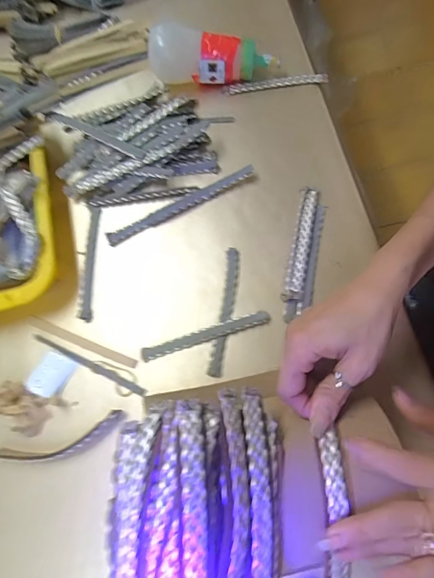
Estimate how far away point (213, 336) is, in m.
0.39
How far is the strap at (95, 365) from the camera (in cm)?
39.3
